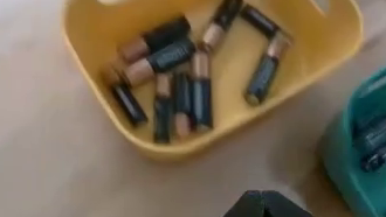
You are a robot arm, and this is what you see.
the point at column 12, row 188 distance to camera - 223 millimeters
true distance the point at column 132, row 199 to the batteries @ column 183, row 74 - 83 millimeters
the batteries @ column 183, row 74 observed depth - 247 millimeters
depth to the point at column 185, row 28 - 259 millimeters
camera depth of the point at column 332, row 55 - 236 millimeters
the point at column 192, row 182 depth value - 233 millimeters
